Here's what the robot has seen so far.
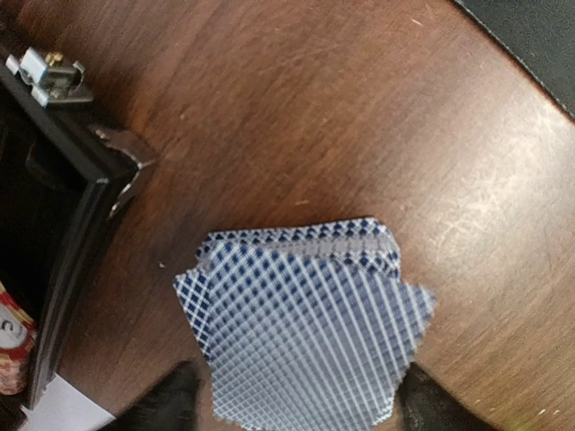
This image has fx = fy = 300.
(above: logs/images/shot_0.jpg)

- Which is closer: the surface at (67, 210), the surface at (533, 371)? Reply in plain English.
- The surface at (67, 210) is in front.
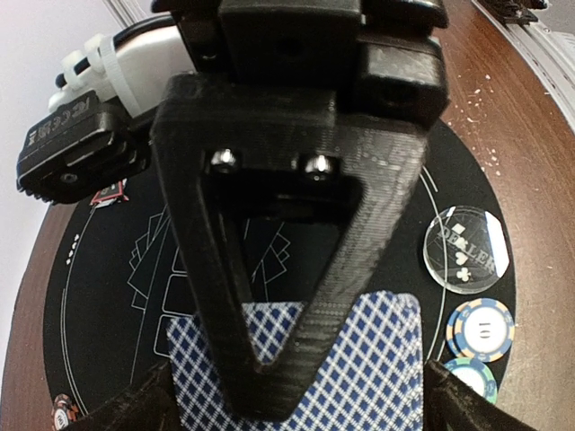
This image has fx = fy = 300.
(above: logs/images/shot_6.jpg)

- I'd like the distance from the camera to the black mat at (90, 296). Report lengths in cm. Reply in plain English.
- Somewhere near 26.0 centimetres.
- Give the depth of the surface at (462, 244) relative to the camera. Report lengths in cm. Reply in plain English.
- The camera is 18.0 centimetres from the surface at (462, 244).
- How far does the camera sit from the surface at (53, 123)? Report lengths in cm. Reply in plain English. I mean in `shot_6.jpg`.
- Estimated at 8.0 centimetres.
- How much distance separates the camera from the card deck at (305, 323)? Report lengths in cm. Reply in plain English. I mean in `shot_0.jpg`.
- It's about 8.2 centimetres away.
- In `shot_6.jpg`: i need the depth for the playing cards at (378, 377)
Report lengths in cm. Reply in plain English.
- 6.8 centimetres from the camera.
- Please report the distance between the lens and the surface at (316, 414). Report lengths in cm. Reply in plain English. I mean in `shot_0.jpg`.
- Somewhere near 9.4 centimetres.
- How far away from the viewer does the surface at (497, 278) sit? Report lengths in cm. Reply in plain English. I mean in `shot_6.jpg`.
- 16.4 centimetres from the camera.
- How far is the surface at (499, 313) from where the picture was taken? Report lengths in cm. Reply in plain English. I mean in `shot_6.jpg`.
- 15.1 centimetres.
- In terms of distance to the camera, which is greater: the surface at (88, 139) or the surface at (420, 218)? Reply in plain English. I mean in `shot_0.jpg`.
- My answer is the surface at (420, 218).
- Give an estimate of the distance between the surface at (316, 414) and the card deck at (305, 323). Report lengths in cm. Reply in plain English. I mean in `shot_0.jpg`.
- 4.2 centimetres or so.
